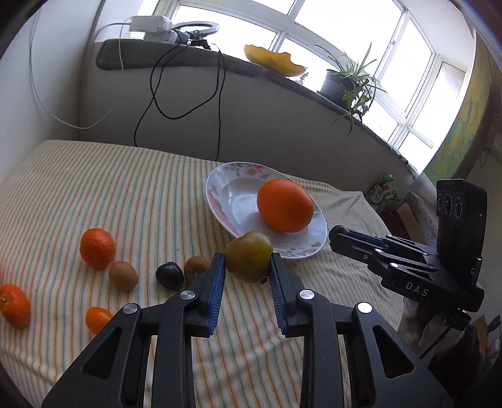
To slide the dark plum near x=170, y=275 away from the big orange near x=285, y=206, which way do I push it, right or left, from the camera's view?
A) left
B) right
A
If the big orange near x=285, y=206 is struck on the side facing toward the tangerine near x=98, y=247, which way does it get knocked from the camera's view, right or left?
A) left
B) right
B
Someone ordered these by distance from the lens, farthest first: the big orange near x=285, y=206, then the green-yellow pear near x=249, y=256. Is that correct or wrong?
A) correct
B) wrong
A
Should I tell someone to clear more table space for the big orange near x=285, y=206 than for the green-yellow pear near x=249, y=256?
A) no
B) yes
B
